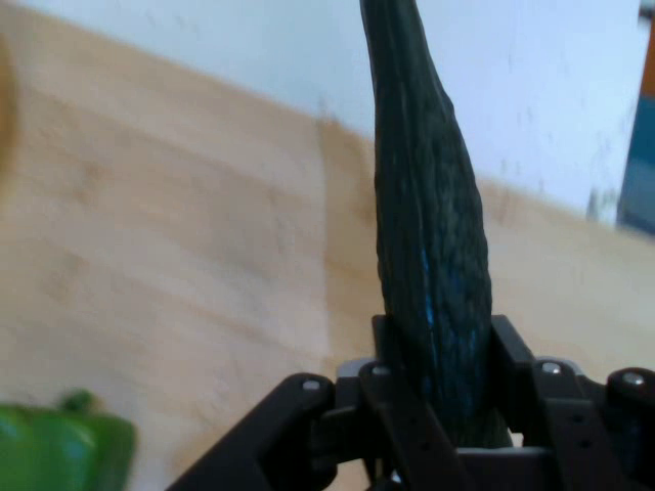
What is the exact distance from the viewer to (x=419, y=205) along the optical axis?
0.155 metres

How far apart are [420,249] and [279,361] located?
16.6 cm

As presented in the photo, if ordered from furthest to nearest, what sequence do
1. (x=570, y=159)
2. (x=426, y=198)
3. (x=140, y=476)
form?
1. (x=570, y=159)
2. (x=140, y=476)
3. (x=426, y=198)

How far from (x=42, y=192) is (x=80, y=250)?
40 millimetres

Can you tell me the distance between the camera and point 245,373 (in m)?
0.303

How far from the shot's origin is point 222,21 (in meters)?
0.371

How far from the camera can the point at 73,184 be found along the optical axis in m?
0.334

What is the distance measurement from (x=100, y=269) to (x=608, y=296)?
0.256 meters

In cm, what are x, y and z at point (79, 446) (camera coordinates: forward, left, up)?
(23.7, 9.4, -7.7)

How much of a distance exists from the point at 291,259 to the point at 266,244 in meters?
0.015

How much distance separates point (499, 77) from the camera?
35.6 cm

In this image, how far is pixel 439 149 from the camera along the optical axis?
15.6 cm

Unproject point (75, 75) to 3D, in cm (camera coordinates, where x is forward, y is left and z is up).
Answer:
(35.3, 14.3, 9.6)

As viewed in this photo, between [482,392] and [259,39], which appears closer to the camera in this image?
[482,392]

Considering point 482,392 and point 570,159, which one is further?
point 570,159

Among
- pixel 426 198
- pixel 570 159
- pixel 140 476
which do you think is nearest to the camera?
pixel 426 198

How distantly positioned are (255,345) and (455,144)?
18.0cm

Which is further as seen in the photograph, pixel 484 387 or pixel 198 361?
pixel 198 361

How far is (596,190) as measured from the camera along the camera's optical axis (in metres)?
0.334

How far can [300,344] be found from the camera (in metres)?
0.307

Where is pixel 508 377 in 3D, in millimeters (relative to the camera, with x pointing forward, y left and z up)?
(146, -42, -31)

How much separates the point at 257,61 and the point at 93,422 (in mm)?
218

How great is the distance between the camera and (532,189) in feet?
1.097
